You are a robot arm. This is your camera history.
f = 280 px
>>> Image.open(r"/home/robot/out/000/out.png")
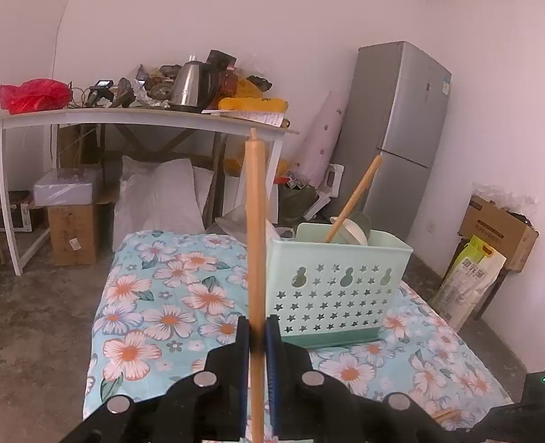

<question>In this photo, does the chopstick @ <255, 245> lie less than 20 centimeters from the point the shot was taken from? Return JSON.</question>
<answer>{"estimate": true}</answer>
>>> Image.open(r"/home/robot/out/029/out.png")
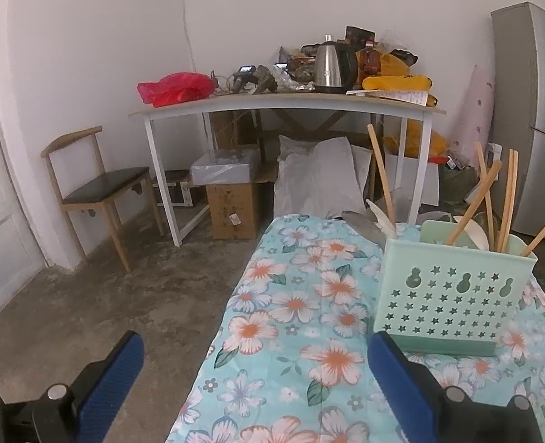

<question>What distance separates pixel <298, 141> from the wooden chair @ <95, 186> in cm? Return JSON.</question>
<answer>{"estimate_cm": 109}</answer>
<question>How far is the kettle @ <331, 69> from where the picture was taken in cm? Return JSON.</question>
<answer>{"estimate_cm": 91}</answer>
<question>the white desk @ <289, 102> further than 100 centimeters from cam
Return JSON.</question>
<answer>{"estimate": false}</answer>
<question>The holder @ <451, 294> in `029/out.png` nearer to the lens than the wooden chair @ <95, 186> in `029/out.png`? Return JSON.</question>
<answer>{"estimate": true}</answer>
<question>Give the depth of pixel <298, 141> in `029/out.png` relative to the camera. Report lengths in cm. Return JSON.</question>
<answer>{"estimate_cm": 150}</answer>
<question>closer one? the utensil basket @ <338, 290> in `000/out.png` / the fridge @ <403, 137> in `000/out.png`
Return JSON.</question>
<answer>{"estimate": "utensil basket"}</answer>
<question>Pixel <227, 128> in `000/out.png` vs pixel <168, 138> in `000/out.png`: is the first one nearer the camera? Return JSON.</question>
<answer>{"estimate": true}</answer>
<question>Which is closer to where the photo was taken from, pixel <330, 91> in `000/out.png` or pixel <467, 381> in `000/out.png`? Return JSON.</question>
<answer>{"estimate": "pixel <467, 381> in `000/out.png`"}</answer>
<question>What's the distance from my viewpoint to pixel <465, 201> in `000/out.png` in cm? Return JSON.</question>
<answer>{"estimate_cm": 171}</answer>
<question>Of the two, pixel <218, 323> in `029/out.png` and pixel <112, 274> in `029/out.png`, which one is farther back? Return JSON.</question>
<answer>{"estimate": "pixel <112, 274> in `029/out.png`"}</answer>
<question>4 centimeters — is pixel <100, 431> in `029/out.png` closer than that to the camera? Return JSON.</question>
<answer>{"estimate": false}</answer>
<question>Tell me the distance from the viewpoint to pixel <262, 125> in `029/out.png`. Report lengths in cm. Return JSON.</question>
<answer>{"estimate_cm": 205}</answer>
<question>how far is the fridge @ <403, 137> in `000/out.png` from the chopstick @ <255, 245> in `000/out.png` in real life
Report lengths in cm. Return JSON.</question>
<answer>{"estimate_cm": 203}</answer>
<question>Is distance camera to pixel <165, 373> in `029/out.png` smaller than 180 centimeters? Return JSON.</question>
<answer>{"estimate": true}</answer>
